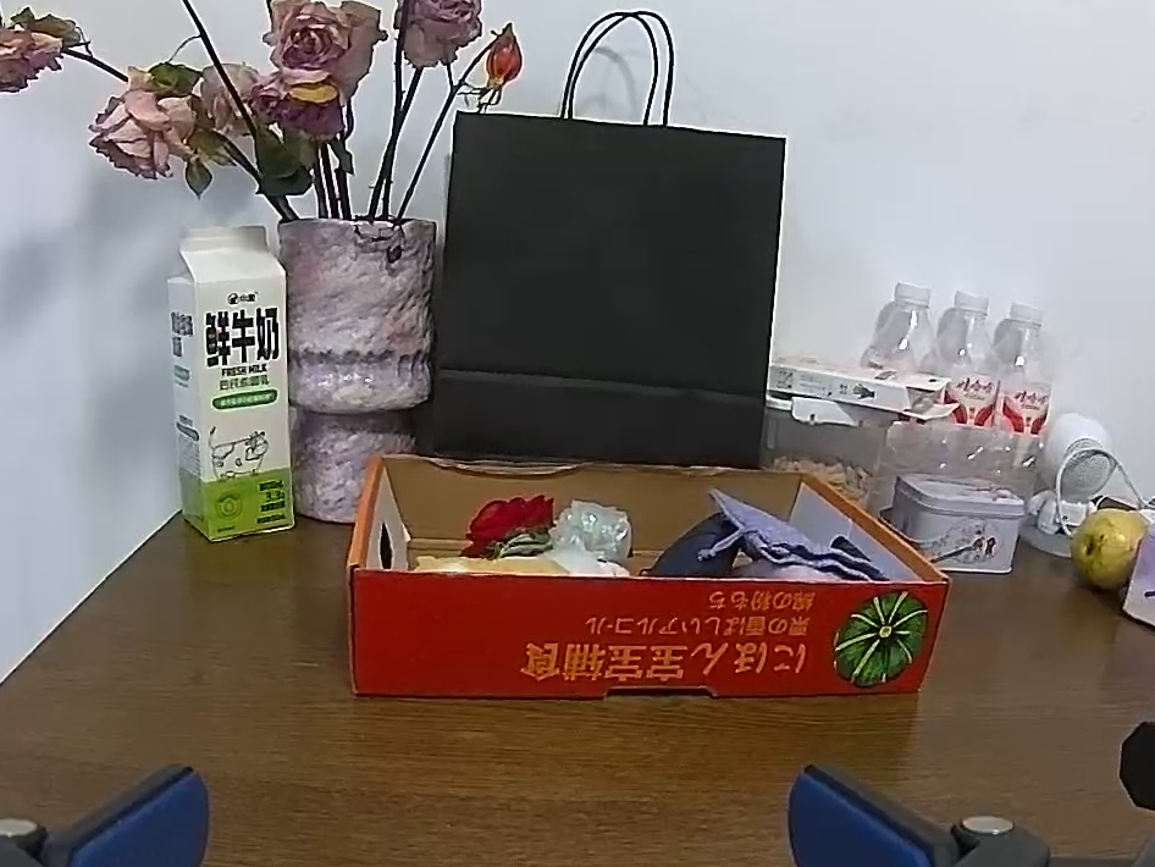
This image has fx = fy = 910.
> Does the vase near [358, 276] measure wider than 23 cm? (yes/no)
No.
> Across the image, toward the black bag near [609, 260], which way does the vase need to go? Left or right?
Right.
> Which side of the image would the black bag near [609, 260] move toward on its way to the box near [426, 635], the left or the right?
Left.
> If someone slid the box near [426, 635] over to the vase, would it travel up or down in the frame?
Up.
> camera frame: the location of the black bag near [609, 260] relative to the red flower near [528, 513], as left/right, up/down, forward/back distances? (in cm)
Right: 6.5 cm, up: 19.1 cm and forward: 13.1 cm.
